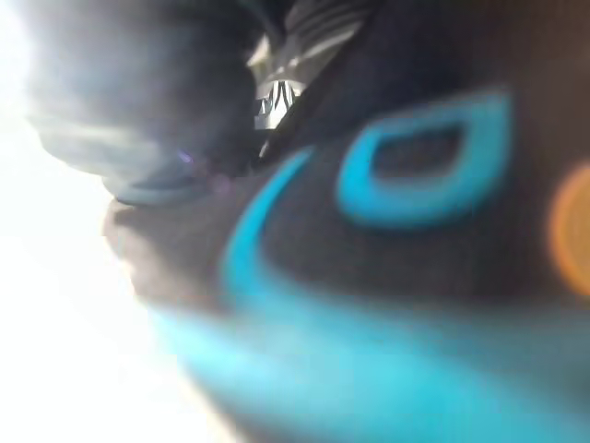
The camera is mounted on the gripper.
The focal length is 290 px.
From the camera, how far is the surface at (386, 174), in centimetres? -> 7.0
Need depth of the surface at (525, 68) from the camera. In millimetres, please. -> 66
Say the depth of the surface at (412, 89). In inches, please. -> 3.2
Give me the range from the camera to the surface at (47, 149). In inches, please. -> 3.7
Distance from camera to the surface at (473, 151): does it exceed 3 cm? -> yes
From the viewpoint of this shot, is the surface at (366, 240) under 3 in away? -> yes
